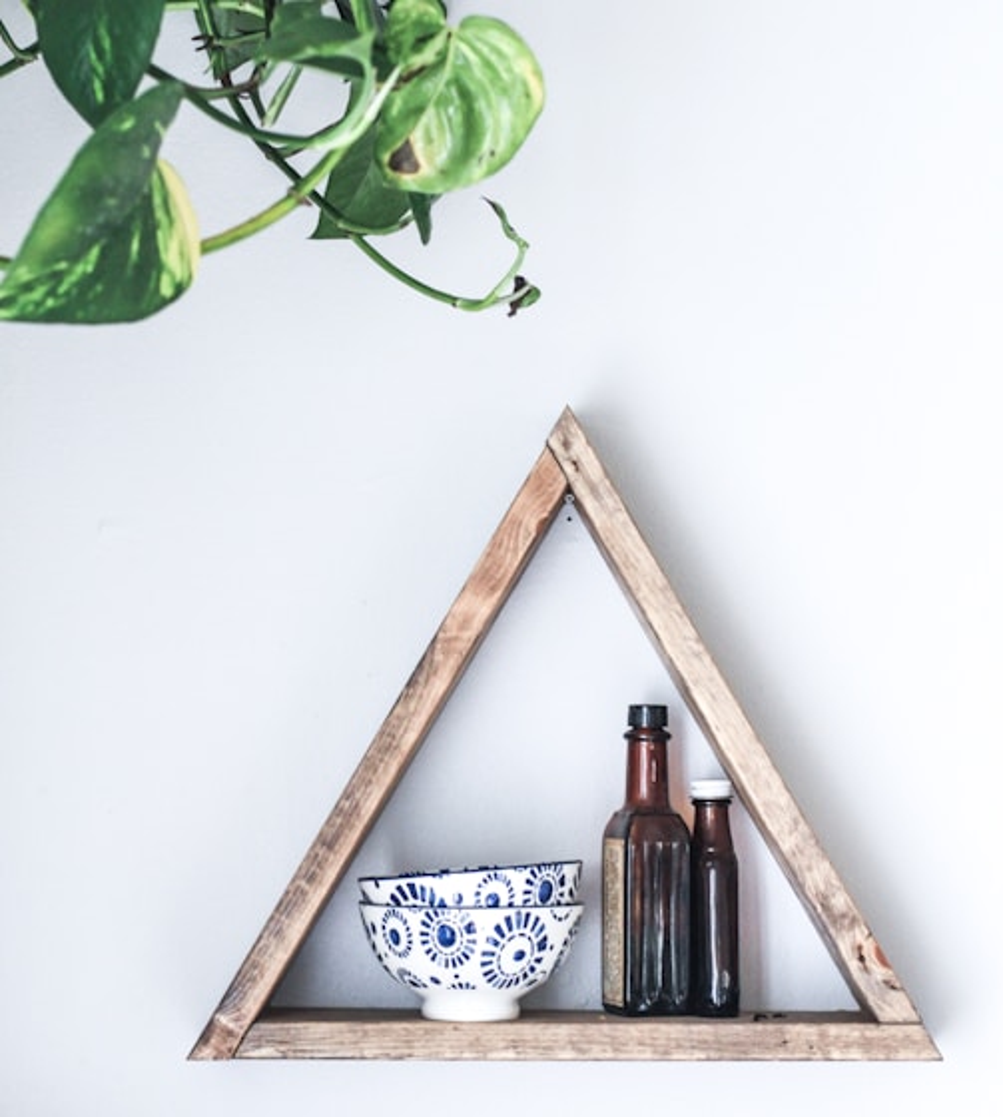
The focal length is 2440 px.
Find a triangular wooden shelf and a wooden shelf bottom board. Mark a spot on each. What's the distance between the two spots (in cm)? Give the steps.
Triangular wooden shelf: pixel (734, 756), depth ≈ 130.8 cm
Wooden shelf bottom board: pixel (579, 1040), depth ≈ 128.4 cm
Gap in the image plane ≈ 16.9 cm
Depth gap = 130.8 - 128.4 = 2.4 cm
Total distance = sqrt(gap in the image plane^2 + depth gap^2) = sqrt(16.9^2 + 2.4^2) = 17.1 cm
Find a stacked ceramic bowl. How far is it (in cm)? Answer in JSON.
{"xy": [473, 934], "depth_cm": 127.9}
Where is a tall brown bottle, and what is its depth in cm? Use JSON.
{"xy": [647, 882], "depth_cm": 131.5}
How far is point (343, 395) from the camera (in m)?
1.436
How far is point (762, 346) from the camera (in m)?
1.433
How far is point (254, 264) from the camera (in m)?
1.450
